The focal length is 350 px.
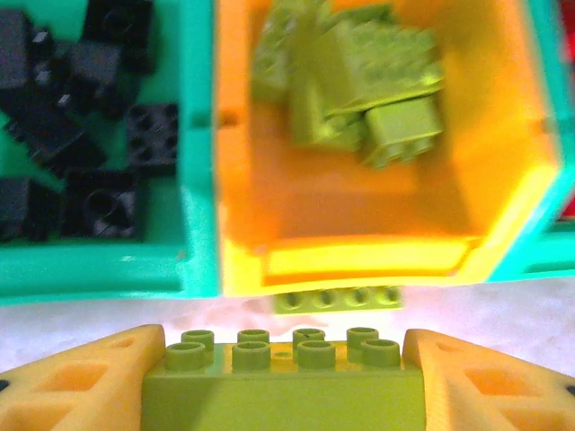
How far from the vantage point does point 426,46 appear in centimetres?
16.2

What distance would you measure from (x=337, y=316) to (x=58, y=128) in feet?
0.516

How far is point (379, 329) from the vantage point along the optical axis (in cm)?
18.8

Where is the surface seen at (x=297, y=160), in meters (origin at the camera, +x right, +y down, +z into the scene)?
(0.009, -0.032, 0.194)

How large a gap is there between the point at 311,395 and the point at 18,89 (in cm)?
13.5

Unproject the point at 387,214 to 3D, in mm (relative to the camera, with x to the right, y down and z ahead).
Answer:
(59, -2, 195)

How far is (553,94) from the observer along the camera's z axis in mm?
133

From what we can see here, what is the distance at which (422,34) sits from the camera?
0.526 feet

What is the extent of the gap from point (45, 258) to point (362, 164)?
0.155m

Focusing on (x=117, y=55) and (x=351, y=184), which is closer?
(x=117, y=55)

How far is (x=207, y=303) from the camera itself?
0.584 ft

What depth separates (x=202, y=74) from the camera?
0.115 m

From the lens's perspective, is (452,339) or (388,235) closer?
(452,339)

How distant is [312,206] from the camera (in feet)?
0.624

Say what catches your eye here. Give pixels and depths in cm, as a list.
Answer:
- orange bin (358, 261): 15.0 cm
- lime brick (284, 395): 7.3 cm

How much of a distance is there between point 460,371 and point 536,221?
4.05 inches

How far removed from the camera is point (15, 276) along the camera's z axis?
0.130 m

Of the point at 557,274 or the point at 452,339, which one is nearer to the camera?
the point at 452,339
